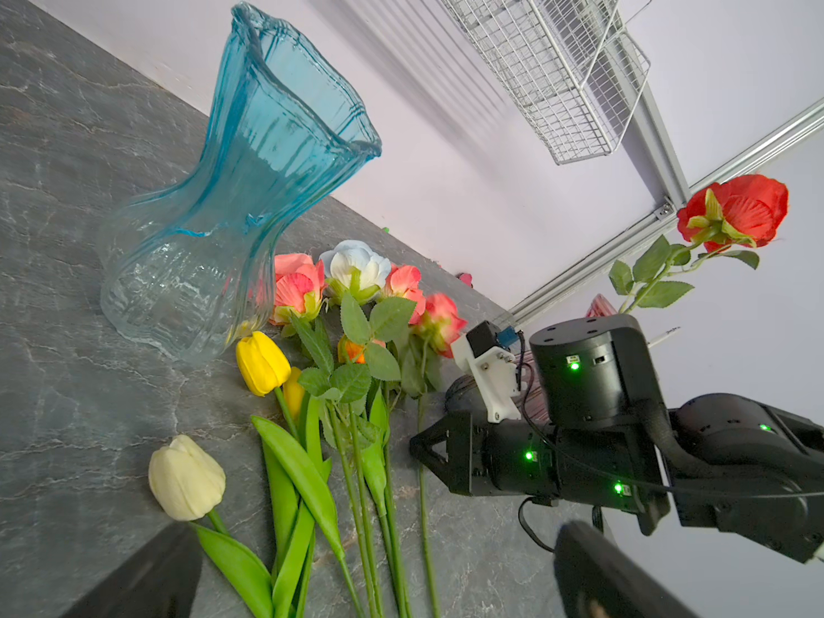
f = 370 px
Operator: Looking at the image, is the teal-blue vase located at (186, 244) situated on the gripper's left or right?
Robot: Going by the photo, left.
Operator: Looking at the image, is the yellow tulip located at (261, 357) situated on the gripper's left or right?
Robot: Going by the photo, left.
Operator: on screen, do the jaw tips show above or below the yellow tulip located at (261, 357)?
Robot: In the photo, the jaw tips are below the yellow tulip located at (261, 357).
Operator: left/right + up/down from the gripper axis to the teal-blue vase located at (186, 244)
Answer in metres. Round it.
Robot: The gripper should go 0.10 metres left and 0.03 metres up.
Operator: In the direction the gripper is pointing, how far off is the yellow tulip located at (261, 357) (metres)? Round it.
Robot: 0.17 metres along the approach axis.
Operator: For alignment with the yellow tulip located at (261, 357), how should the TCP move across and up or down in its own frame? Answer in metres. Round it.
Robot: To center the yellow tulip located at (261, 357) on the tool axis, the gripper moves 0.08 metres left and 0.05 metres down.
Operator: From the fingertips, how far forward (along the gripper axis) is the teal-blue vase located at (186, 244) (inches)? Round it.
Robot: Close to 6 inches.
